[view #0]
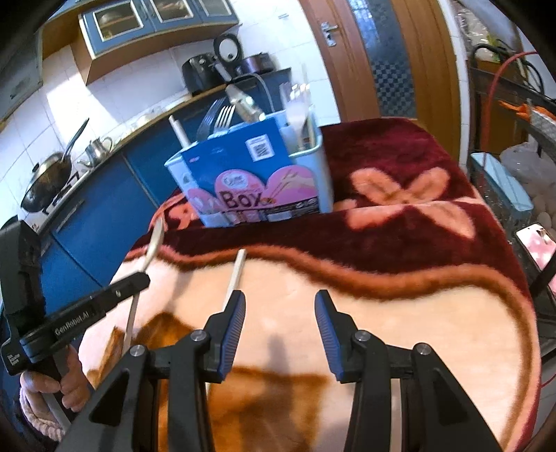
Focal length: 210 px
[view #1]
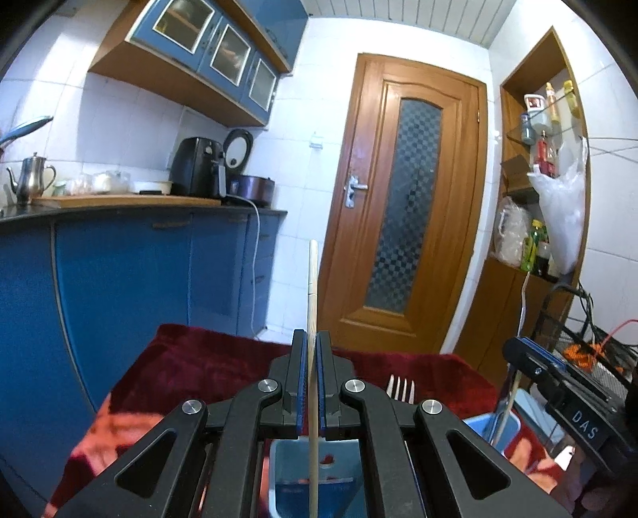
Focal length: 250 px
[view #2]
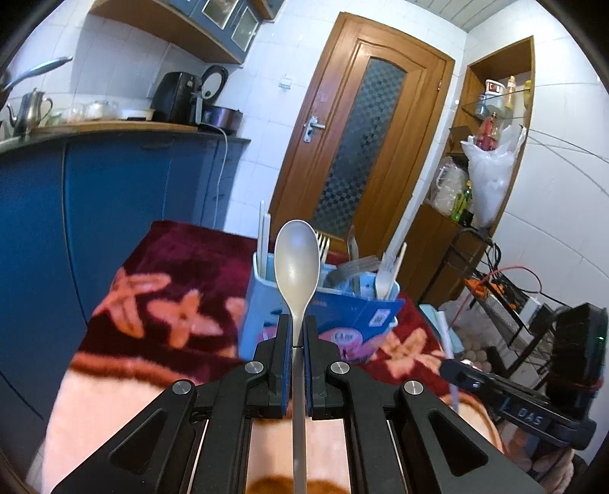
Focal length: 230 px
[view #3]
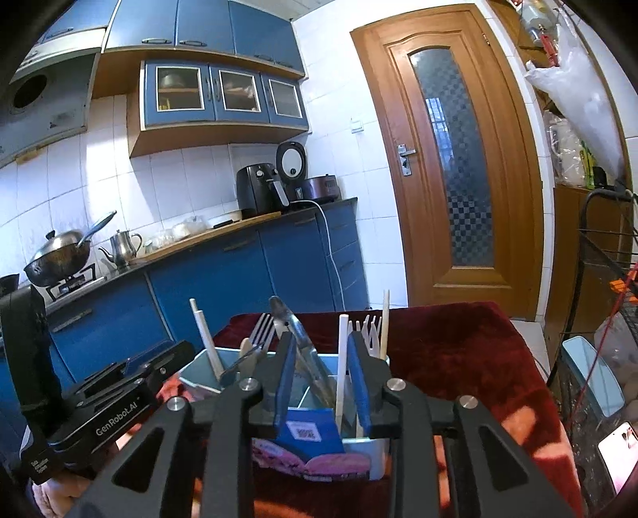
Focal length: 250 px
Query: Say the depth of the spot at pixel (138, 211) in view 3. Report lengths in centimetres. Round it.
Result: Roughly 93 cm.
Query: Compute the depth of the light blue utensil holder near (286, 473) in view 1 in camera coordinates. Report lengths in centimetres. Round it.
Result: That's 11 cm.
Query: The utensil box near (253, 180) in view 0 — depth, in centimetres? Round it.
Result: Close to 21 cm.
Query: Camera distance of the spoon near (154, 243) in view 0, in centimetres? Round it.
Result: Around 20 cm.
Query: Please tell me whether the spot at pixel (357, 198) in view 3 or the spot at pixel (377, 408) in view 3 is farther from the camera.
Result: I think the spot at pixel (357, 198) in view 3.
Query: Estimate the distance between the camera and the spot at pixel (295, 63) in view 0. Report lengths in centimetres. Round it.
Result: Approximately 110 cm.
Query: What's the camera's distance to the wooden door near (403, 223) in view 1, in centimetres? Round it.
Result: Estimated at 128 cm.
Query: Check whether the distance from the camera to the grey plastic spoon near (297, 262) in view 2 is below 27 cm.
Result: Yep
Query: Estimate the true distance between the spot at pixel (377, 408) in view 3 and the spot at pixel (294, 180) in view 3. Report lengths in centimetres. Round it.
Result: The distance is about 157 cm.
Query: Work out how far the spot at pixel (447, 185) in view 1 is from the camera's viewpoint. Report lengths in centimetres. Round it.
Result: Depth: 118 cm.
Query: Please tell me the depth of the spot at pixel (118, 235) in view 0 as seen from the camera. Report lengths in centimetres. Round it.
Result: Somewhere near 61 cm.
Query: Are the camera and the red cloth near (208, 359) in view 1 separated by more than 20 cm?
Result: Yep
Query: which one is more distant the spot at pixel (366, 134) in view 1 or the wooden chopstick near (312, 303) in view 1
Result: The spot at pixel (366, 134) in view 1 lies farther out.
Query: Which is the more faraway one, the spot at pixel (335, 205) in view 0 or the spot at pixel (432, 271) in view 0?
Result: The spot at pixel (335, 205) in view 0 lies farther out.
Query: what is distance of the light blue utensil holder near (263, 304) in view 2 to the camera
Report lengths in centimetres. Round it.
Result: It's roughly 22 cm from the lens.
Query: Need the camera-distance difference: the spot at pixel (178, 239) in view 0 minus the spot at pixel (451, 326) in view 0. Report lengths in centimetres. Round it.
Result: 20 cm more distance.
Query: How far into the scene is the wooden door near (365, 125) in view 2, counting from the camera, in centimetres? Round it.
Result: Depth: 126 cm.
